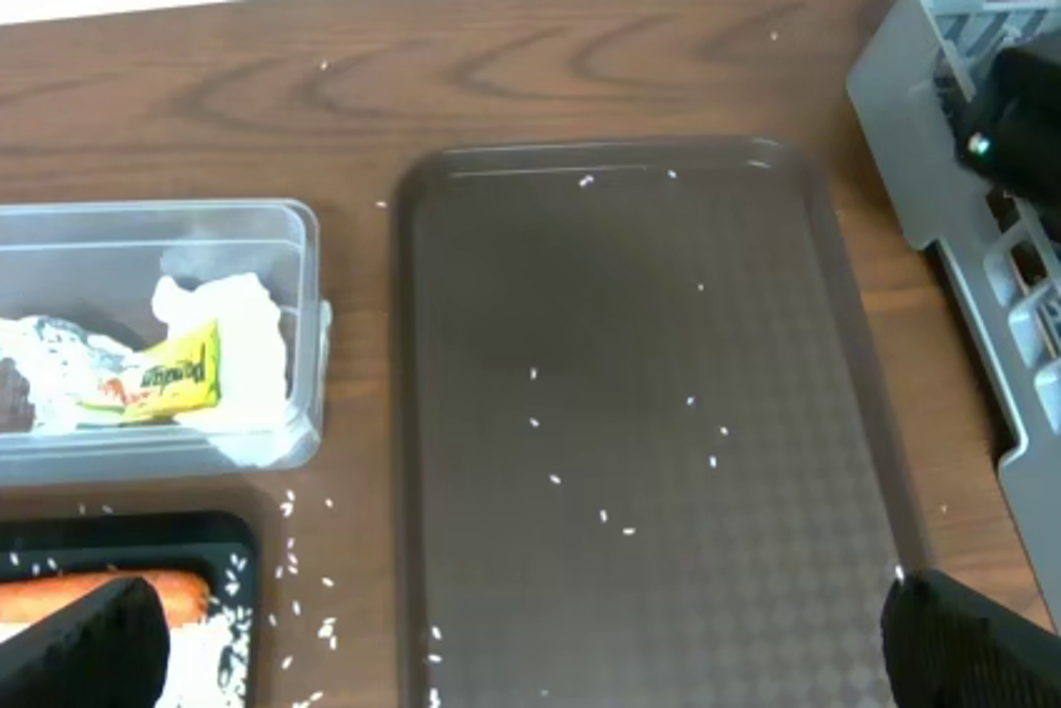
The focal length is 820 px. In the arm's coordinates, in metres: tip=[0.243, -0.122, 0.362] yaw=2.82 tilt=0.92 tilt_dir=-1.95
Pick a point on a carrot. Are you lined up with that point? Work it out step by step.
Carrot: at (18, 601)
Going straight down, the gripper lands at: (472, 704)
Gap right in the picture ≈ -0.237 m
Gap up in the picture ≈ 0.046 m
Picture right, in the arm's axes = (cos(yaw), sin(yaw)) = (cos(2.82), sin(2.82)) = (-0.949, 0.316)
Picture up, in the arm's axes = (-sin(yaw), cos(yaw)) = (-0.316, -0.949)
Move = gap right × picture right + gap up × picture up = -0.237 × (-0.949, 0.316) + 0.046 × (-0.316, -0.949) = (0.210, -0.119) m
Goal = tip + move = (0.243, -0.122) + (0.210, -0.119) = (0.453, -0.241) m
Distance to move = √(0.210² + (-0.119)²) = 0.241 m
Lined up (within 0.02 m)? 0.241 ≥ 0.02, so no
